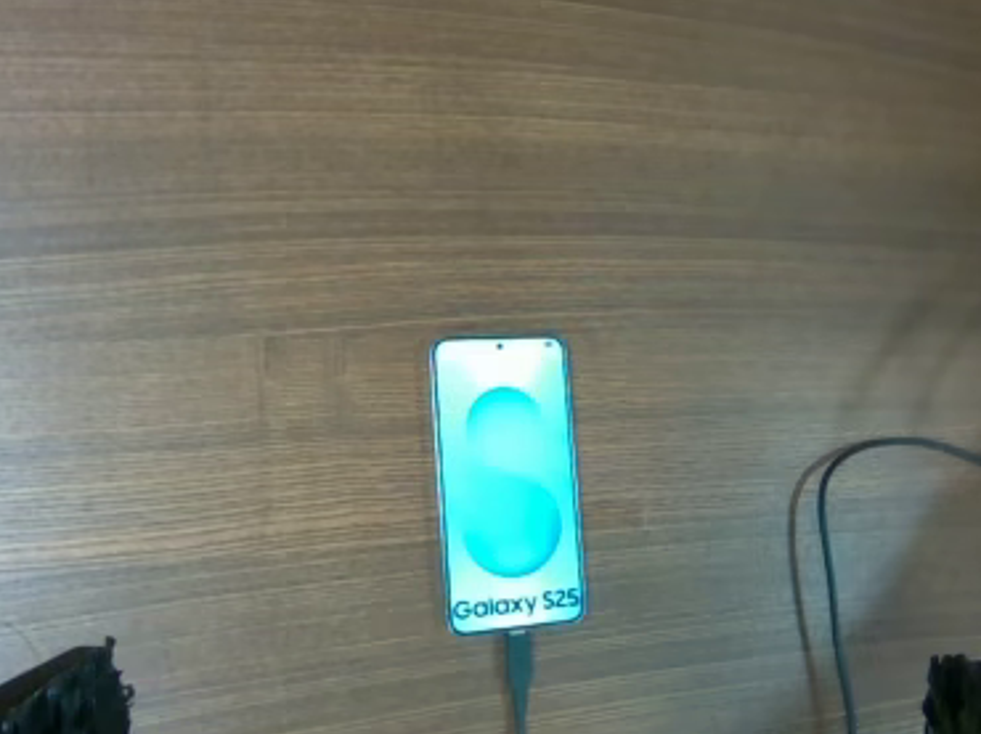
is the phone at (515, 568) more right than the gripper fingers no
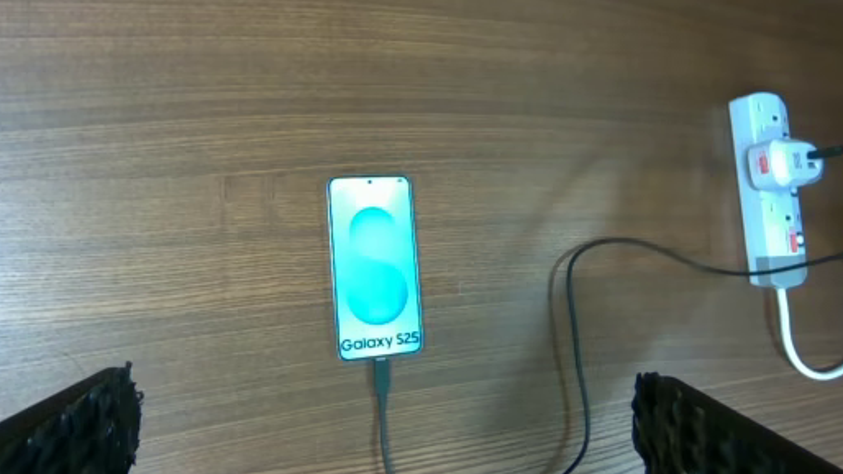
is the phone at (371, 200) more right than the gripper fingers no
